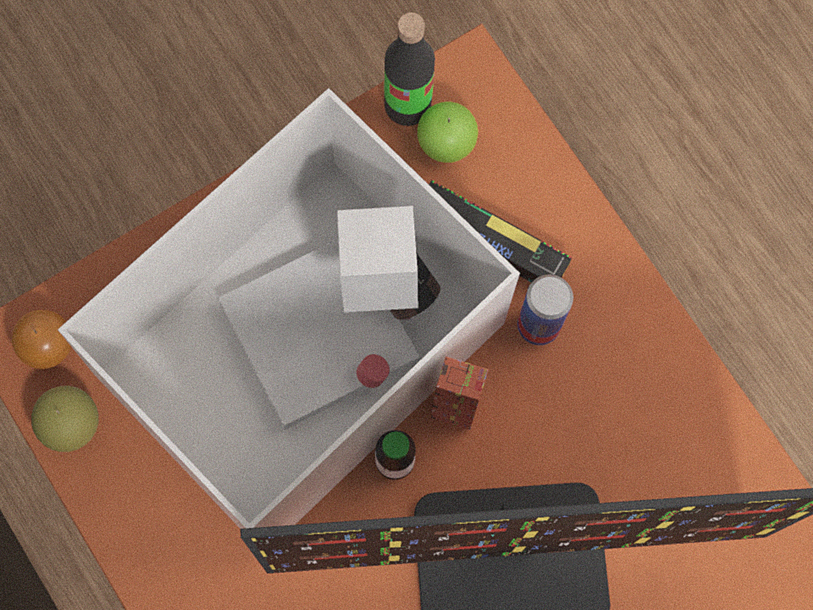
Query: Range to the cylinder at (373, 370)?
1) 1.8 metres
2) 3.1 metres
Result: 1
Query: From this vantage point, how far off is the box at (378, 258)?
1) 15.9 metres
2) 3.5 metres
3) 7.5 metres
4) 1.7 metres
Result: 4
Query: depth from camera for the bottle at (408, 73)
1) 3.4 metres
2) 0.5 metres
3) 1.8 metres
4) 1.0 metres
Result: 3
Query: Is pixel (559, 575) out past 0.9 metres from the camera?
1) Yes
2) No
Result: 1
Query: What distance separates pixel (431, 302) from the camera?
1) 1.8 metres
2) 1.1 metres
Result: 1
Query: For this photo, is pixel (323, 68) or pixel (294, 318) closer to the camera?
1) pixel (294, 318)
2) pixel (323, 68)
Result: 1
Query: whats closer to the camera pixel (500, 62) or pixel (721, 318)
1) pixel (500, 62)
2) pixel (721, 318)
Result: 1
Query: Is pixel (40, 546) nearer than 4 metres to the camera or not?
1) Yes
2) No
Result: 1
